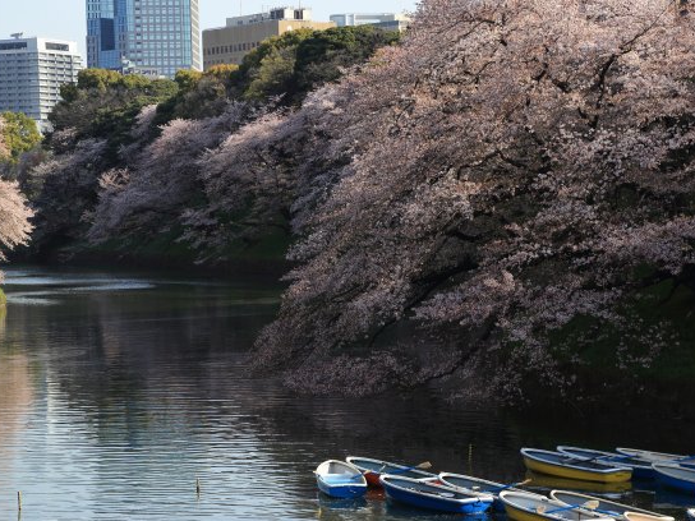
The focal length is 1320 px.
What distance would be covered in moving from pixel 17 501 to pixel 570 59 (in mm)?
18236

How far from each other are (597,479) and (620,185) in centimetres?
966

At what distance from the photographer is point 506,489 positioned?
24464mm

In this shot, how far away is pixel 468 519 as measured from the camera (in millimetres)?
24255

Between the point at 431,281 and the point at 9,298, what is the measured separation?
144ft

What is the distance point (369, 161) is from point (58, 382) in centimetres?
1201

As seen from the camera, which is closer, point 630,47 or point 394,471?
point 394,471

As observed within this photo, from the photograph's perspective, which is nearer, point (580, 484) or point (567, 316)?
point (580, 484)

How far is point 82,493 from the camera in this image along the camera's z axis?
26096 millimetres

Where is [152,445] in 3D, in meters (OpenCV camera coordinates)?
(-4.55, 4.31, 30.74)

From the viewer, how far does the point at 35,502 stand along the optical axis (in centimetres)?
2546

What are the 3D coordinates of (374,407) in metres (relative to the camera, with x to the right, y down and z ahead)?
(0.72, 3.85, 34.38)

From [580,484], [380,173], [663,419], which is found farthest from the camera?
[380,173]

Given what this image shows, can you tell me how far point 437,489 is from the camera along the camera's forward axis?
986 inches

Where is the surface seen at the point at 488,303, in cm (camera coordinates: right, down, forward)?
(346, 105, 3241)

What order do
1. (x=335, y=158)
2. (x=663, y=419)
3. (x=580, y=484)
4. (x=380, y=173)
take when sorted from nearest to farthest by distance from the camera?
1. (x=580, y=484)
2. (x=663, y=419)
3. (x=380, y=173)
4. (x=335, y=158)

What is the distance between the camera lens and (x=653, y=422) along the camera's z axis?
1218 inches

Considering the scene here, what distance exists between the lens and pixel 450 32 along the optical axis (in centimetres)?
3812

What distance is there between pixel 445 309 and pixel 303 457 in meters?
5.86

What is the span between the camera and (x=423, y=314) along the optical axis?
3361cm

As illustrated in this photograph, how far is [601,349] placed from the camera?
33432 millimetres

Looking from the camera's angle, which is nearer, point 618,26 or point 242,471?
point 242,471

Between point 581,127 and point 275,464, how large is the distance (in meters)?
12.3
